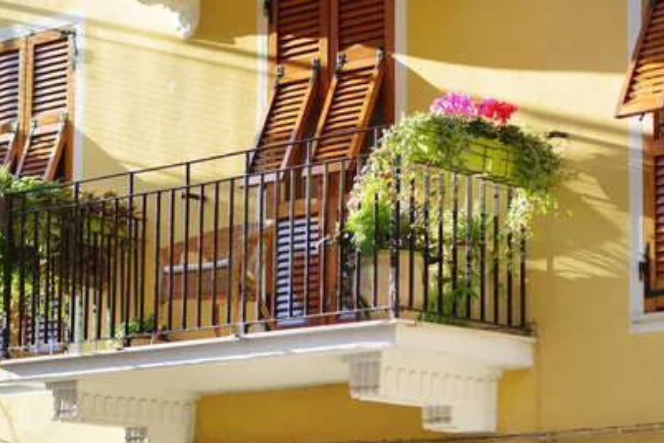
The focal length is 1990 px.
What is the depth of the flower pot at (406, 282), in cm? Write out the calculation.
Opposite edges: (360, 279), (424, 279)
Physical size: about 31.0 cm
Apparent size = 424 - 360 = 64 px
Depth = focal length * physical size / apparent size = 1990 * 31.0 / 64 = 963.9 cm
